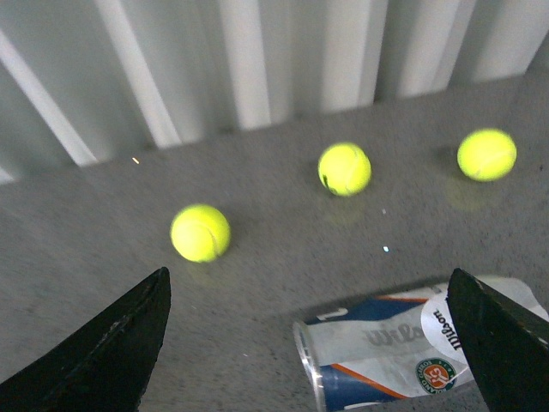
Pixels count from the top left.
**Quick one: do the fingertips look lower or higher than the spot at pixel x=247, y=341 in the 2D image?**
higher

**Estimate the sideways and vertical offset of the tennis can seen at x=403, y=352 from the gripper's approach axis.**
right 9.9 centimetres and down 17.4 centimetres

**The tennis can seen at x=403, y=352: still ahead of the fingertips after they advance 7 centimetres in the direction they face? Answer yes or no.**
yes

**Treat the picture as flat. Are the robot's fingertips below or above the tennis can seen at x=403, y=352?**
above

